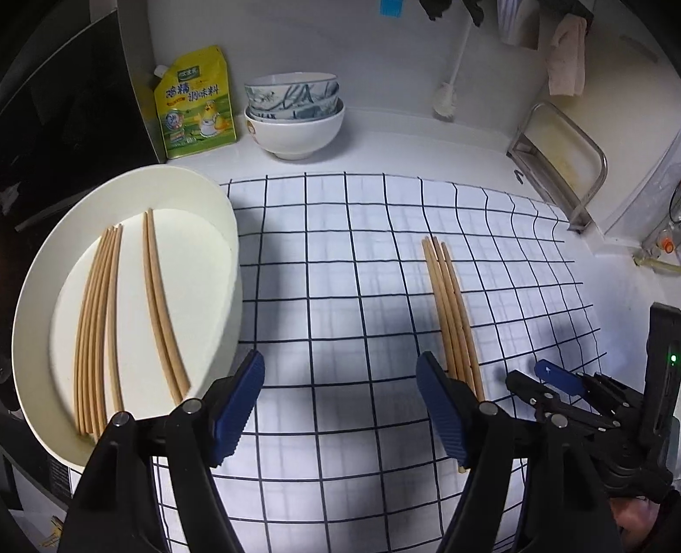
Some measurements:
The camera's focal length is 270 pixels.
In terms of distance from the camera, does point (496, 122) exceed point (309, 188)?
A) No
B) Yes
-> B
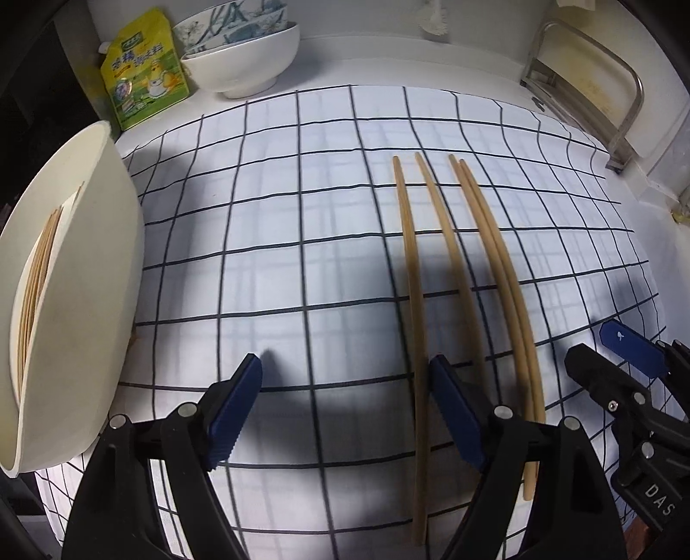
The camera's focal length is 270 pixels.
In terms of distance from the camera, does point (224, 390) exceed point (212, 345)?
A) Yes
B) No
-> B
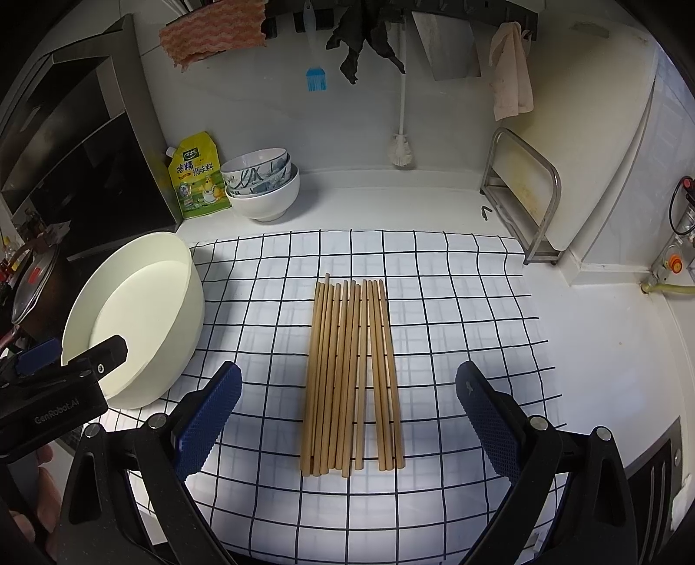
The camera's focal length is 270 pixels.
In terms of distance from the camera, does point (340, 265) exceed point (377, 371)?
A) Yes
B) No
-> A
